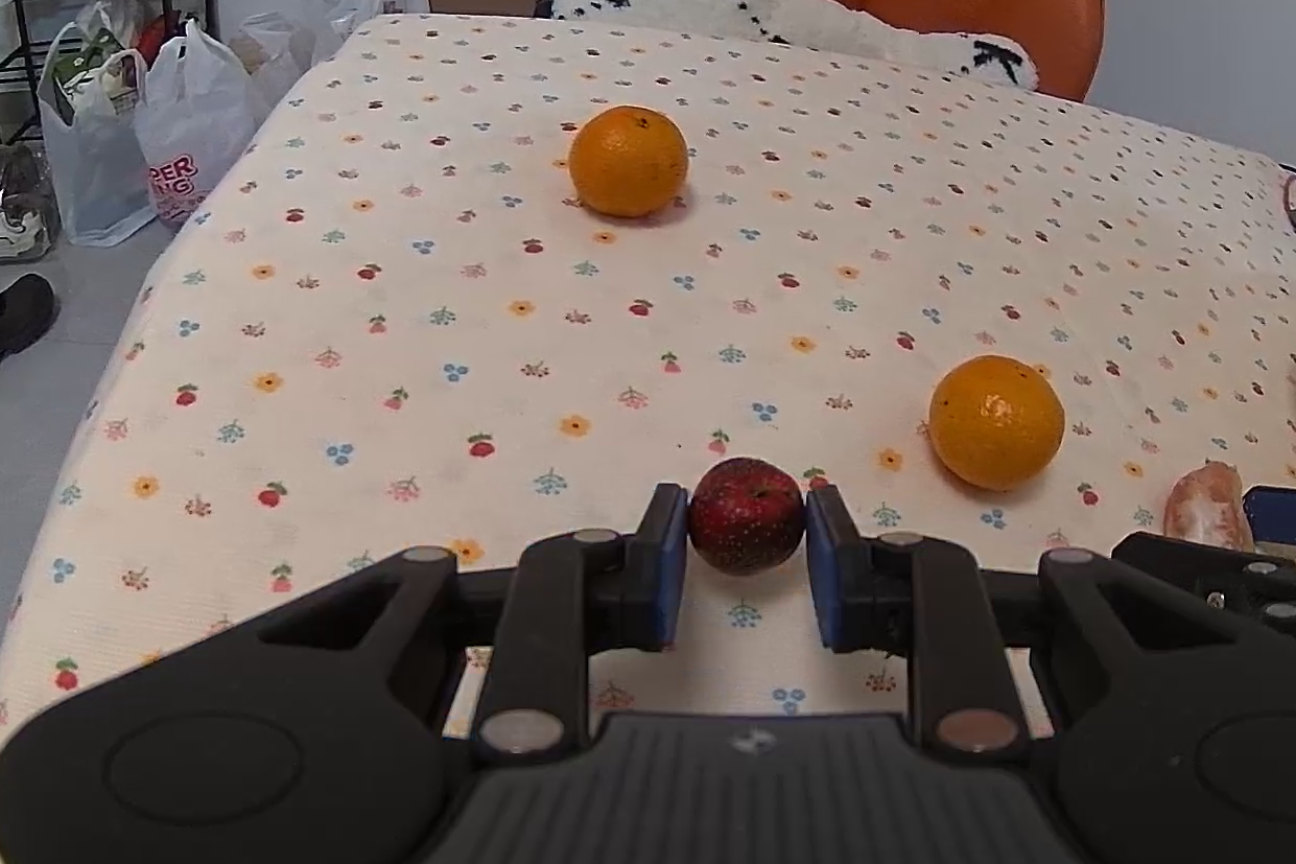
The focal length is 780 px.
In a re-render with exponential distance fog, which would show weaker contrast, the small orange fruit seen at (630, 156) or the small dark red fruit seen at (746, 505)?
The small orange fruit.
Plotting raw top-origin pixel (x, y) centers on a standard y-up chart, which point sits nearer the chart's top, the small dark red fruit seen at (746, 505) or the small orange fruit seen at (630, 156)?
The small dark red fruit.
Which of the small dark red fruit seen at (746, 505) or the small orange fruit seen at (630, 156) could a straight wire from the camera reach only using the longer length?
The small orange fruit.
